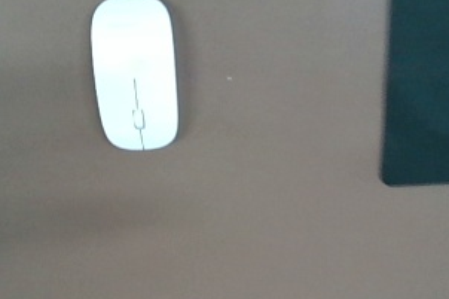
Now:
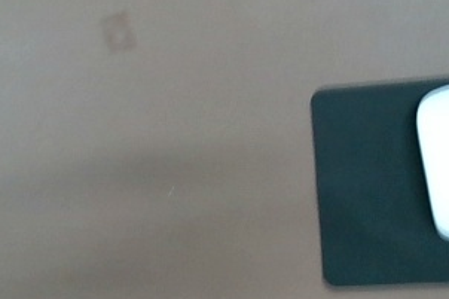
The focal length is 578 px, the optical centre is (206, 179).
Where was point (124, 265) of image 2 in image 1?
[170, 161]
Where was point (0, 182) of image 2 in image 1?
[25, 64]
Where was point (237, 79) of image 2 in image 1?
out of view
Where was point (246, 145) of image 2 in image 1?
[317, 29]
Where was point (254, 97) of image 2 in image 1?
out of view
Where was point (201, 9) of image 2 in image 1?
out of view
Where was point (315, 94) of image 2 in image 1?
out of view
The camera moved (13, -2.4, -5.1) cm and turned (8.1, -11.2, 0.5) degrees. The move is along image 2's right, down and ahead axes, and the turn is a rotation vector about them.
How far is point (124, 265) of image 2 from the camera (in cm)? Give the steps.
Match in image 1: (170, 161)
Lens distortion: small
With the camera's turn undone = (170, 161) rotated by (-8.1, 11.2, -0.5) degrees = (284, 243)
Disparity in x = 284 - 124 = 160 px
Pixels from centre = 284 - 206 = 78 px
Depth = (focal length * move right - pixels from centre * move ahead) / disparity = (578 * 13 - 78 * (-5.1)) / 160 = (7514 - (-397.8)) / 160 = 7911.8 / 160 = 49.4 cm
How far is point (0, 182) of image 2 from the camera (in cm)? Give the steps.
Match in image 1: (25, 64)
Lens distortion: small
With the camera's turn undone = (25, 64) rotated by (-8.1, 11.2, -0.5) degrees = (145, 151)
Disparity in x = 145 - 0 = 145 px
Pixels from centre = 145 - 206 = -61 px
Depth = (focal length * move right - pixels from centre * move ahead) / disparity = (578 * 13 - (-61) * (-5.1)) / 145 = (7514 - 311.1) / 145 = 7202.9 / 145 = 49.7 cm
